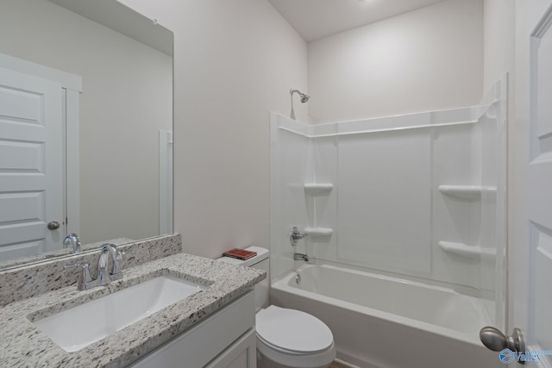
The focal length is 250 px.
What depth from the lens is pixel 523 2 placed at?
0.59 m

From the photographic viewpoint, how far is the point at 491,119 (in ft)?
5.18

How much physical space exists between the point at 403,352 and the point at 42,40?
2346 mm

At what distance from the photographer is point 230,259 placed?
1.58 meters

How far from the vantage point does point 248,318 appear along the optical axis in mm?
1015

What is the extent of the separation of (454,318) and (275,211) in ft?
5.10

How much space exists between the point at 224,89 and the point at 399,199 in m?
1.73

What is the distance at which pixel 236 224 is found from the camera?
69.7 inches

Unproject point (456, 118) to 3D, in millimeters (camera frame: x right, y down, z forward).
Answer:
(1458, -529, 2014)

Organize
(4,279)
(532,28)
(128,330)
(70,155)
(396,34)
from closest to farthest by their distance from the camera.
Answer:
(532,28), (128,330), (4,279), (70,155), (396,34)

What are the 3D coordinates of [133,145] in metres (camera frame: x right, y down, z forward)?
(-0.68, -0.19, 1.20)

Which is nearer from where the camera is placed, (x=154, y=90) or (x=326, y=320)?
(x=154, y=90)

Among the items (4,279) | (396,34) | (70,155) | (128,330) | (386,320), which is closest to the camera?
(128,330)

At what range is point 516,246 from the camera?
2.09 feet

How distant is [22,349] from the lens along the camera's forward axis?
0.58 metres

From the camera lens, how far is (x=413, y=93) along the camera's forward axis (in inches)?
87.5

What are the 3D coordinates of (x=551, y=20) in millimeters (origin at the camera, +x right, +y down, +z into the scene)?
(518, -308, 469)

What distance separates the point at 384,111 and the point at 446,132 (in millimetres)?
542

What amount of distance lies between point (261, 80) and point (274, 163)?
0.68 m

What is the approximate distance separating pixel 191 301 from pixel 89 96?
3.00 feet

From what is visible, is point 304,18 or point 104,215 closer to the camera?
point 104,215

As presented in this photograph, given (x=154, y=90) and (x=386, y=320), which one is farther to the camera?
(x=386, y=320)

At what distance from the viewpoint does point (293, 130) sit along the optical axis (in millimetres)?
2389
